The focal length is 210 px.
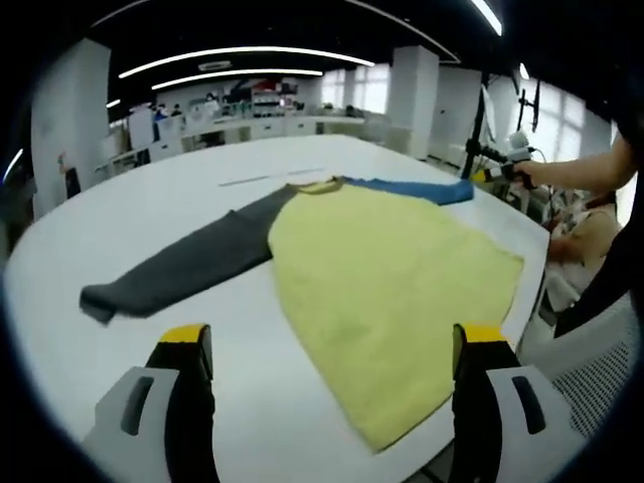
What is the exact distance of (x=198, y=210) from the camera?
34.4 cm

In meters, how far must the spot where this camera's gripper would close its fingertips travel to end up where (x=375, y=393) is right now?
0.08

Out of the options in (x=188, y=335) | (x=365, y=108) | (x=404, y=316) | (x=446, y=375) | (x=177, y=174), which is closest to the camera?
(x=188, y=335)

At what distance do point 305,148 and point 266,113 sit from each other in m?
5.13

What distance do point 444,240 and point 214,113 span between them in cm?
612.6

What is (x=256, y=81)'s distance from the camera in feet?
14.80

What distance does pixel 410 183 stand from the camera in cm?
51.5

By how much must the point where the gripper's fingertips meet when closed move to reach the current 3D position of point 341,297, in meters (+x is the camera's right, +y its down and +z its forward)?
(0.013, 0.012, 0.087)

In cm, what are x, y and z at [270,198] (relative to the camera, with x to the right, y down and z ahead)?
(-11.4, -7.0, 38.8)

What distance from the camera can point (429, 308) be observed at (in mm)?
201

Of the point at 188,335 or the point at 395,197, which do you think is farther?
the point at 395,197

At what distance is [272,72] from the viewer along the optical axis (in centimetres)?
454.0

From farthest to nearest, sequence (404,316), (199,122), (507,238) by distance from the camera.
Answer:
(199,122) → (507,238) → (404,316)

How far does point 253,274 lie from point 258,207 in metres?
0.16

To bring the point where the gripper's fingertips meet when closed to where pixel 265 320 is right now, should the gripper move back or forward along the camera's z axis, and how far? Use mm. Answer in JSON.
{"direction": "forward", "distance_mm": 58}

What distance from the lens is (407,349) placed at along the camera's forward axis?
0.16m

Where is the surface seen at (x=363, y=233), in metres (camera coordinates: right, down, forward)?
(0.047, -0.003, 0.306)

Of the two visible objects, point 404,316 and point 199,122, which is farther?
point 199,122

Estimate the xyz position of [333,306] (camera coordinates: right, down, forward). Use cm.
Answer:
(0.3, 6.9, 20.1)

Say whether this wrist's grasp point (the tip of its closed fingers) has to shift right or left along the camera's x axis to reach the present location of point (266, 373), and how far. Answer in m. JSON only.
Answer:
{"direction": "left", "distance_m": 0.049}

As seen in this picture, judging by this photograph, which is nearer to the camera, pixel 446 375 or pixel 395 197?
pixel 446 375

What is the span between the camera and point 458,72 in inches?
121.10

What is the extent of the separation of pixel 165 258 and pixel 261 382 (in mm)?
218

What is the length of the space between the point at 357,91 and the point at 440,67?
2351 mm

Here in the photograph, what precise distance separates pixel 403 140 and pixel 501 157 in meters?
3.84

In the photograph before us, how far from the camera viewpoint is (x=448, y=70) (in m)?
3.24

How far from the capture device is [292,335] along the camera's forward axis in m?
0.17
